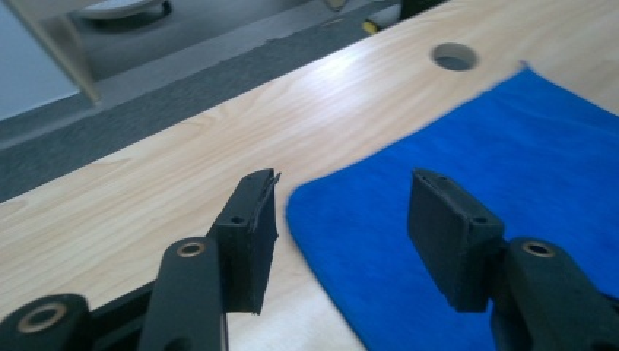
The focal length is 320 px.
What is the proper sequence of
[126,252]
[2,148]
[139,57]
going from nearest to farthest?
[126,252]
[2,148]
[139,57]

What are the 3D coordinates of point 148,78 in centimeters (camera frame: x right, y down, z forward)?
(-65.5, -39.3, 127.4)

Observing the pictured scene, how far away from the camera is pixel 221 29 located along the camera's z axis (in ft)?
4.711

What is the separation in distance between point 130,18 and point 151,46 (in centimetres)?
29.2

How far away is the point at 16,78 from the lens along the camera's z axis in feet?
3.374

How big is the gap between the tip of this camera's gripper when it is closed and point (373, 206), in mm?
131

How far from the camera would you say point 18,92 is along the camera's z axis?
1.060 m

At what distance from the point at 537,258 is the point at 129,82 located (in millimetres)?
1483

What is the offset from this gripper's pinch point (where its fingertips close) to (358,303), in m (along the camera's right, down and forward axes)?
(0.021, 0.073, 0.086)

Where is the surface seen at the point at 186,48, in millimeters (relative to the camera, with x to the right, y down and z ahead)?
(-538, -549, 1370)

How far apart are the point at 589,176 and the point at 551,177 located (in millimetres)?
28

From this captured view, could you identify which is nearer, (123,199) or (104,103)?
(123,199)

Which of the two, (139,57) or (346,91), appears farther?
(139,57)

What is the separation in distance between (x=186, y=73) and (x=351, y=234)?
1.254 meters

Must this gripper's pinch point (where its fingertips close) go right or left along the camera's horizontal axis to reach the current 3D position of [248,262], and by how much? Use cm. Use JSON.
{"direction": "left", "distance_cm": 2.3}

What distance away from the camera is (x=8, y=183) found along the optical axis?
39.61 inches

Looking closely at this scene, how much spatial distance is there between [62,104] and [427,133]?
1.361 meters

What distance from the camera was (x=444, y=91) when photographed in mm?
307

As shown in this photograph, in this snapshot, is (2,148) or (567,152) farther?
(2,148)

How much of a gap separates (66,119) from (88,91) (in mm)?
129

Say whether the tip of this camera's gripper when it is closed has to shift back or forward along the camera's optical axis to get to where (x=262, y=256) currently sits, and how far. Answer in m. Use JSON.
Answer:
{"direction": "back", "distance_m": 0.033}

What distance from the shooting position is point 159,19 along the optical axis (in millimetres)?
1519

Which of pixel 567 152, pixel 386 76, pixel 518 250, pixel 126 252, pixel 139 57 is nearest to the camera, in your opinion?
pixel 518 250

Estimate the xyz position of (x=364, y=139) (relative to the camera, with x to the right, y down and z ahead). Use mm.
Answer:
(47, -31, 278)

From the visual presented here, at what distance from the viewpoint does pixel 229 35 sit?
4.617 ft

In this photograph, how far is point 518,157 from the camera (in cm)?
25.7

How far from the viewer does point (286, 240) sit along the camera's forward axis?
228mm
